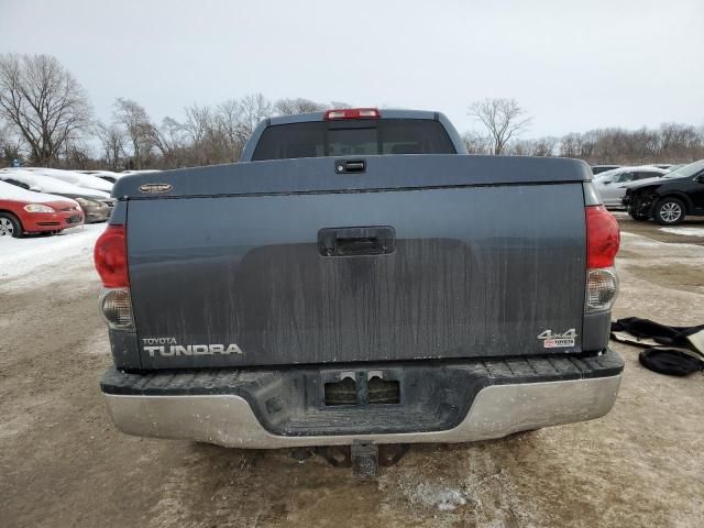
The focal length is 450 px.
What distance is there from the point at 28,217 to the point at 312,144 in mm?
10948

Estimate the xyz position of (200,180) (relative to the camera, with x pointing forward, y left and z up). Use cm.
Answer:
(184, 62, 34)

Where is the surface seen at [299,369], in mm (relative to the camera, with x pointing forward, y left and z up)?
(1929, 224, -451)

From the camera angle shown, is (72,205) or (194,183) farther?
(72,205)

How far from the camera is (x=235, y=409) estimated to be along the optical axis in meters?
1.80

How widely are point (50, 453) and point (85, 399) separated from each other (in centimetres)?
75

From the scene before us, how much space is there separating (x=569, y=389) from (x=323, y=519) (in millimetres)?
1282

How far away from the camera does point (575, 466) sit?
2.50 meters

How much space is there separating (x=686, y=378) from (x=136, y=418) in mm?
3980

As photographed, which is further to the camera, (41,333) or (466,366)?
(41,333)

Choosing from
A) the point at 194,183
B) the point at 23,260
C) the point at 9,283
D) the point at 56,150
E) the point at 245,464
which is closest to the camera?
the point at 194,183

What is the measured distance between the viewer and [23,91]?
60.7m

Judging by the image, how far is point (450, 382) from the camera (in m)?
1.89

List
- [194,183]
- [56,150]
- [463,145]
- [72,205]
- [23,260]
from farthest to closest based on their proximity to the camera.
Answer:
[56,150] → [72,205] → [23,260] → [463,145] → [194,183]

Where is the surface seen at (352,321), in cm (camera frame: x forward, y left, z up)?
(187, 0, -24)

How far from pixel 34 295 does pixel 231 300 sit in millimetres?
6541

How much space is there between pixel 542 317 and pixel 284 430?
1168 millimetres

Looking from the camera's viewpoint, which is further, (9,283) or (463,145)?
(9,283)

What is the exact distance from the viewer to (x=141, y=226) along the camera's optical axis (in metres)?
1.83

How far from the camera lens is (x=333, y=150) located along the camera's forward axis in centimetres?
373

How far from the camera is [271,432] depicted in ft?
6.02

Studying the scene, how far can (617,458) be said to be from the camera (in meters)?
2.57

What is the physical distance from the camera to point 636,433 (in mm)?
2826
